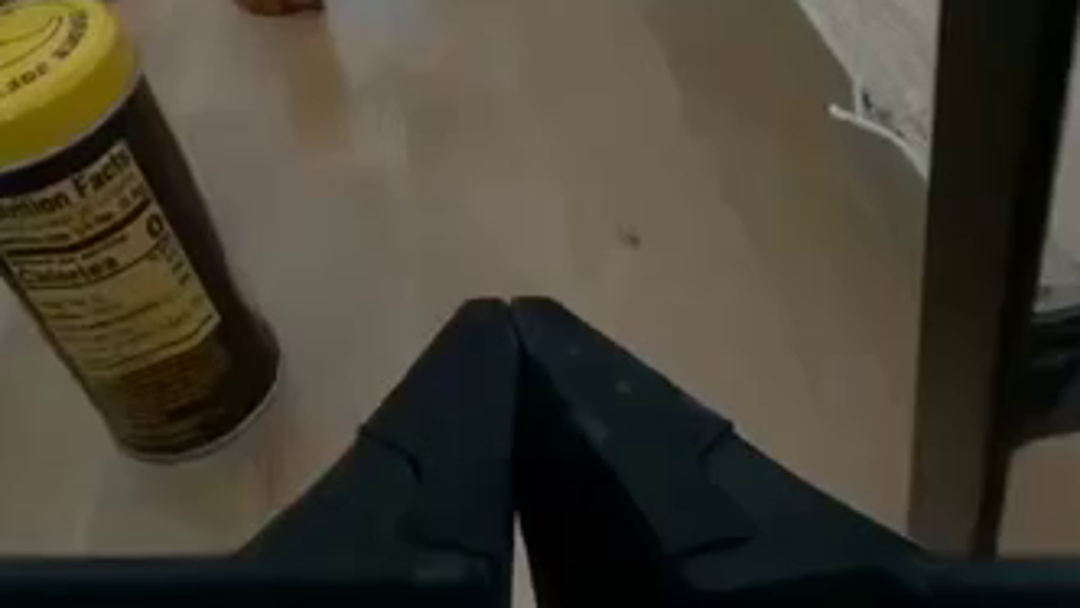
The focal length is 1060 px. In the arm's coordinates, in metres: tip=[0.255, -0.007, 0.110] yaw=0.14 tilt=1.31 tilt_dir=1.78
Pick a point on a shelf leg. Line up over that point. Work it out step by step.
Shelf leg: at (1019, 92)
Going straight down, the gripper lands: below the picture
Offset right in the picture ~ 0.032 m
Offset up in the picture ~ -0.031 m, ignoring height (the point only appears above the landing spot because of the viewpoint)
Picture right, in the arm's axes = (cos(yaw), sin(yaw)) = (cos(0.14), sin(0.14)) = (0.990, 0.140)
Picture up, in the arm's axes = (-sin(yaw), cos(yaw)) = (-0.140, 0.990)
Move = offset right * picture right + offset up * picture up = 0.032 * (0.990, 0.140) + (-0.031) * (-0.140, 0.990) = (0.036, -0.026) m
Goal = tip + move = (0.255, -0.007) + (0.036, -0.026) = (0.291, -0.033) m
Distance to move = sqrt(0.036**2 + (-0.026)**2) = 0.044 m
Already lined up (within 0.02 m)? 0.044 >= 0.02, so no
